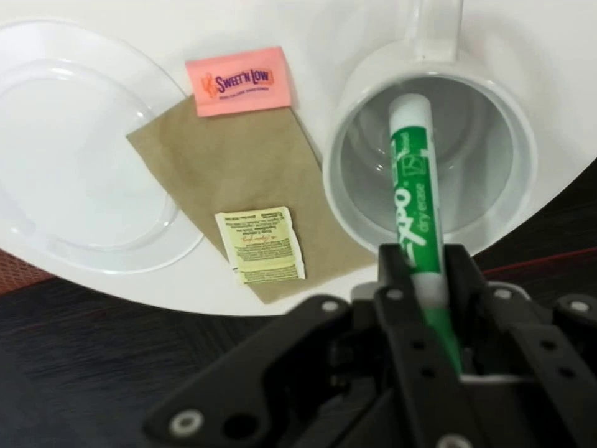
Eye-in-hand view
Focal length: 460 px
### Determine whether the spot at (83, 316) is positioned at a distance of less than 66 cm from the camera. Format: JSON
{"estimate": false}

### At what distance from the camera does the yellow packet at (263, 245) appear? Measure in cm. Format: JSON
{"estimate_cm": 34.5}

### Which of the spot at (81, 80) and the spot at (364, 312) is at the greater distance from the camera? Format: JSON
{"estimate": "spot at (81, 80)"}

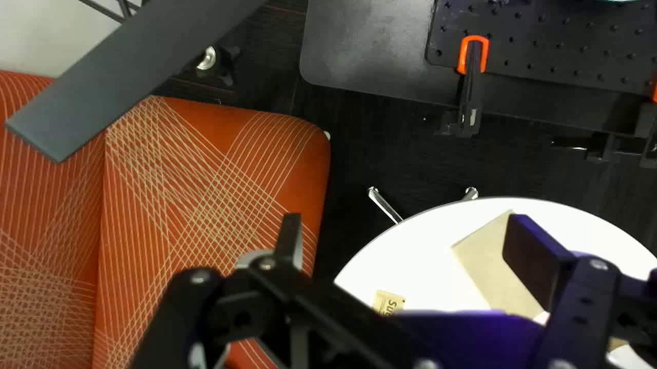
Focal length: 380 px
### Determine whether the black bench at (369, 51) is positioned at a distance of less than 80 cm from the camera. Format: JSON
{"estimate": true}

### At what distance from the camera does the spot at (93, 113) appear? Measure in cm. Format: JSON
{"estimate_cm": 20.3}

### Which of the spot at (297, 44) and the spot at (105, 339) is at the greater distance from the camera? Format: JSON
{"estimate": "spot at (297, 44)"}

